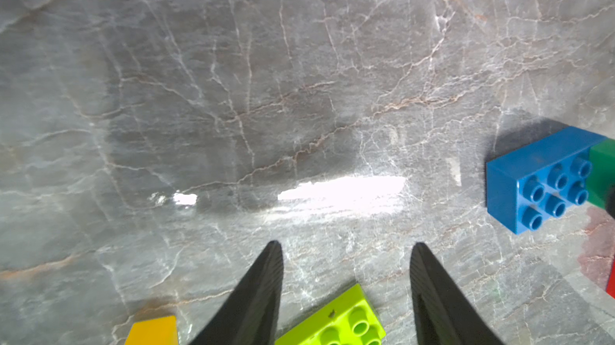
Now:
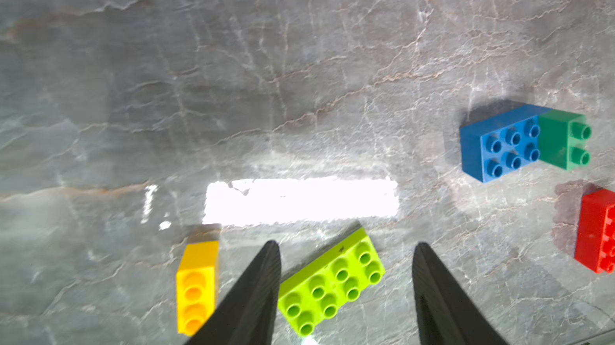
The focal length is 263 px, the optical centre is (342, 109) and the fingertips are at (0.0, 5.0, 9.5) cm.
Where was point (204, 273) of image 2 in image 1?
out of view
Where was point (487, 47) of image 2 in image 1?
[524, 58]
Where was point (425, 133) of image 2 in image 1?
[438, 171]
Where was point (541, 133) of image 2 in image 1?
[593, 171]
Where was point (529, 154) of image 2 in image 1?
[575, 196]
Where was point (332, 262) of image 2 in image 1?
[321, 331]
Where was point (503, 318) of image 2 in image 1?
out of view
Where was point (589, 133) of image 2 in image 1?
out of view
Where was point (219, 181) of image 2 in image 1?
[169, 248]
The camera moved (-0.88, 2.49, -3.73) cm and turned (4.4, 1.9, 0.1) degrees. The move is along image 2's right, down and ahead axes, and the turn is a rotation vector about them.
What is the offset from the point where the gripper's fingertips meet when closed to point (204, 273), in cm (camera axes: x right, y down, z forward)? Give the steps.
Same point in image 1: out of view, so can't triangulate
Depth ≈ 12.2 cm
Right of the camera ≈ -6.5 cm
Down from the camera ≈ 7.2 cm
Offset = (right, down, depth) - fingertips = (-6.5, 7.2, 12.2) - (0.0, 5.0, 9.5) = (-6.5, 2.2, 2.7) cm
Between the fingers? no
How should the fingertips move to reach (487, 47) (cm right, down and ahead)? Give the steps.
Same point in image 1: (524, 58)
Lens distortion: small
Corrected for the turn = (524, 58) rotated by (-4.4, -1.9, -0.1) degrees = (509, 79)
Shift in y = 79 - 47 = 32 px
Pixels from centre = 79 - 109 = -30 px
Depth = (focal length × move down - pixels from centre × move ahead) / shift = (263 × 2.49 - (-30) × (-3.73)) / 32 = (654.87 - 111.9) / 32 = 542.97 / 32 = 17.0 cm
Right of the camera ≈ 9.4 cm
Down from the camera ≈ -3.8 cm
Offset = (right, down, depth) - fingertips = (9.4, -3.8, 17.0) - (0.0, 5.0, 9.5) = (9.4, -8.8, 7.5) cm
Between the fingers? no
